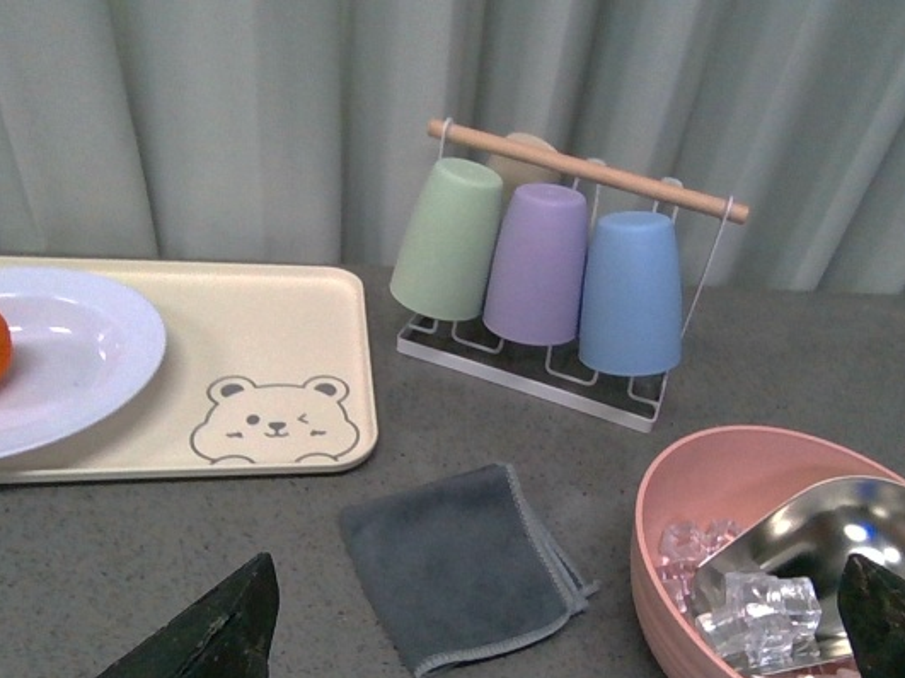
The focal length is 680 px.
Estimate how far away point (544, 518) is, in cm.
46.8
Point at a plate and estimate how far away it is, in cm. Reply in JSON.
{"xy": [70, 368], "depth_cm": 51.2}
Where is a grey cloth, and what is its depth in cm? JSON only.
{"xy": [464, 561], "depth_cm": 41.9}
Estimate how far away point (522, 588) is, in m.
0.410
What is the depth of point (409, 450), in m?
0.502
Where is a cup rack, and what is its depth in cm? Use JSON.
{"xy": [609, 176], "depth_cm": 51.9}
